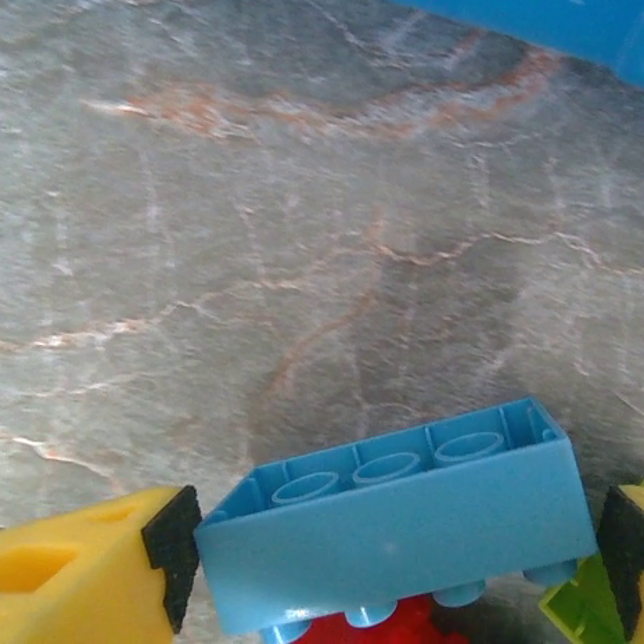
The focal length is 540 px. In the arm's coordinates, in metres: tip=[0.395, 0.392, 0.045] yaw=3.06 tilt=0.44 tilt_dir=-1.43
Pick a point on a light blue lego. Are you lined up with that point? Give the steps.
Light blue lego: pixel (394, 539)
Spot straight below the gripper: (401, 510)
Offset right in the picture ≈ 0.000 m
Offset up in the picture ≈ -0.001 m
Picture right, in the arm's axes = (cos(yaw), sin(yaw)) = (cos(3.06), sin(3.06)) = (-0.997, 0.082)
Picture up, in the arm's axes = (-sin(yaw), cos(yaw)) = (-0.082, -0.997)
Move = offset right × picture right + offset up × picture up = 0.000 × (-0.997, 0.082) + (-0.001) × (-0.082, -0.997) = (0.000, 0.001) m
Goal = tip + move = (0.395, 0.392) + (0.000, 0.001) = (0.395, 0.393) m
Distance to move = √(0.000² + 0.001²) = 0.001 m
Lined up (within 0.02 m)? 0.001 < 0.02, so yes
